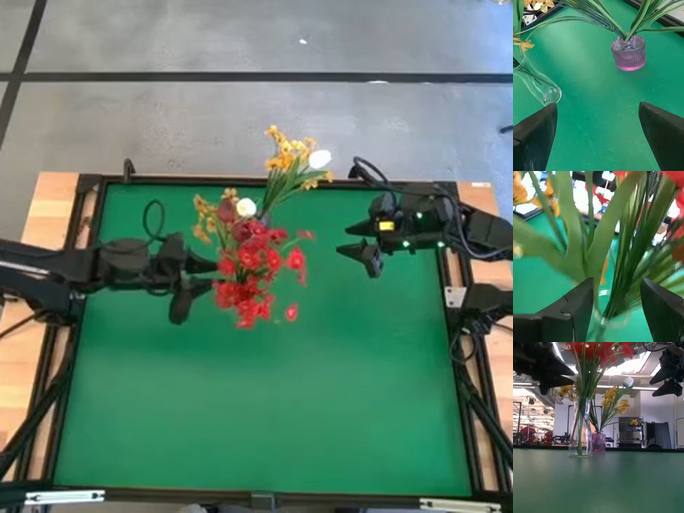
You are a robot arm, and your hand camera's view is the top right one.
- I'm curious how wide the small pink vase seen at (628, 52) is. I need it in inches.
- 2.7 inches.
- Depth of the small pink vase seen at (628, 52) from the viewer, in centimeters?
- 31.4 centimeters.
